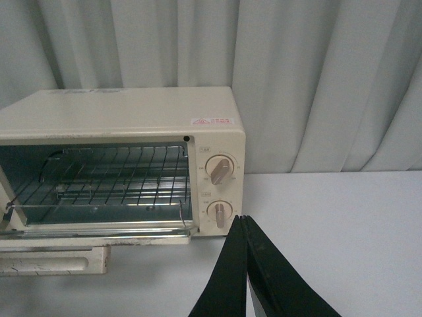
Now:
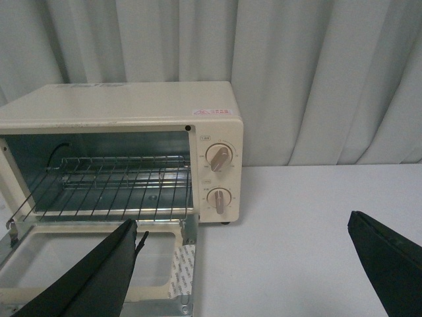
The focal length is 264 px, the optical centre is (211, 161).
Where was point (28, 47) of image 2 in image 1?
[19, 51]
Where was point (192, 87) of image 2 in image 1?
[191, 93]
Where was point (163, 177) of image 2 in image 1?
[161, 186]
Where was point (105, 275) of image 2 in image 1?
on the gripper
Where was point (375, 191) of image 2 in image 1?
[382, 200]
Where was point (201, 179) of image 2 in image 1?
[200, 192]
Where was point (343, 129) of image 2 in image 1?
[349, 136]
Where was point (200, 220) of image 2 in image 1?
[200, 233]
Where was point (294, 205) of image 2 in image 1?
[298, 215]
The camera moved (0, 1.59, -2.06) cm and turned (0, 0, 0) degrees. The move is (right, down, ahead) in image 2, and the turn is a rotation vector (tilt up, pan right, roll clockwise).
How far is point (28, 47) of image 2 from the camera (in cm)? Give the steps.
Same point in image 1: (19, 51)
Lens distortion: small
Corrected for the turn = (19, 51) rotated by (0, 0, 0) degrees = (19, 51)
Parallax in x = 19 − 28 = -9 px, too small to triangulate
Depth by eye ≈ 46.5 cm
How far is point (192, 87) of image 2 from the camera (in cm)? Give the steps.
Same point in image 1: (191, 93)
Lens distortion: small
Corrected for the turn = (191, 93) rotated by (0, 0, 0) degrees = (191, 93)
Parallax in y = 93 − 87 = 6 px, too small to triangulate
Depth by eye ≈ 46.8 cm
